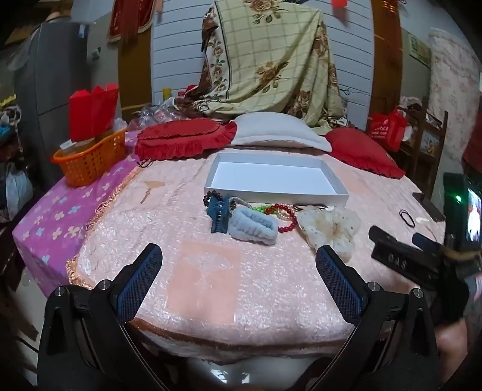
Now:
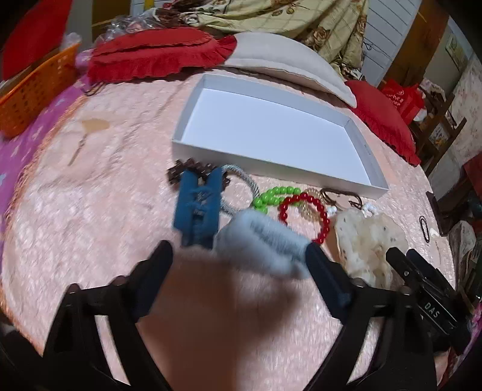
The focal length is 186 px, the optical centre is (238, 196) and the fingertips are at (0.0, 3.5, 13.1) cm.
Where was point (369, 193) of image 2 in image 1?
[334, 201]
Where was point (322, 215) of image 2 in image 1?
[291, 214]
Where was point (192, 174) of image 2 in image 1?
[214, 198]
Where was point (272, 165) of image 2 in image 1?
[260, 193]
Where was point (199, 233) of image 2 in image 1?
[219, 226]
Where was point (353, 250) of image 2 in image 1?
[309, 225]
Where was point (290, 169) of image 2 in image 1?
[271, 194]
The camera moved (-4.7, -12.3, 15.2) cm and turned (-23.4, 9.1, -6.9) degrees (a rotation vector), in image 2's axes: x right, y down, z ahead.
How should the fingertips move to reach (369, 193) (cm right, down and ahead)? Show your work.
Match in image 1: (334, 201)
Lens distortion: too large to triangulate
Depth ~ 24.2 cm
Right of the camera ~ 20.8 cm
Down from the camera ~ -0.5 cm
From the fingertips = (right, down, depth) - fingertips = (20.8, -0.5, 24.2) - (0.0, 3.5, 13.1) = (20.8, -4.0, 11.1) cm
Would the fingertips close on that exact spot? no
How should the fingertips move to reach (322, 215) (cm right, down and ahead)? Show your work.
Match in image 1: (291, 214)
Lens distortion: small
Corrected for the turn = (291, 214) rotated by (23.4, -9.1, 6.9) degrees = (263, 141)
Parallax in y = 141 - 215 = -74 px
Pixels from centre = 141 - 196 = -55 px
Depth = (focal length * move down - pixels from centre * move ahead) / parallax = (186 * (-12.3) - (-55) * 15.2) / (-74) = (-2287.8 - (-836)) / (-74) = -1451.8 / (-74) = 19.6 cm
Right of the camera ~ 9.5 cm
Down from the camera ~ 2.1 cm
From the fingertips = (right, down, depth) - fingertips = (9.5, 2.1, 19.6) - (0.0, 3.5, 13.1) = (9.5, -1.4, 6.5) cm
Would the fingertips close on that exact spot? no
